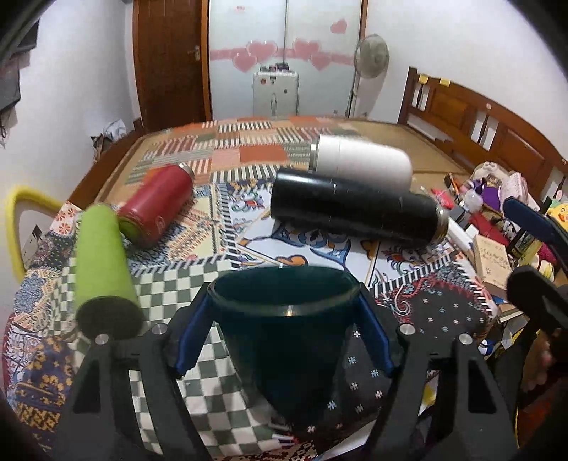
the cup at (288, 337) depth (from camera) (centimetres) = 7.8
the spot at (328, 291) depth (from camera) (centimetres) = 12.7
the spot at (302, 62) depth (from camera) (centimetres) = 164.0
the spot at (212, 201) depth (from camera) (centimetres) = 29.6
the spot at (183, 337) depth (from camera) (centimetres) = 6.9
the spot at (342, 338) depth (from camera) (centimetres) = 9.0
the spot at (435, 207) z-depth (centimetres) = 20.1
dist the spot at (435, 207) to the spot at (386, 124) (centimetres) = 153.8
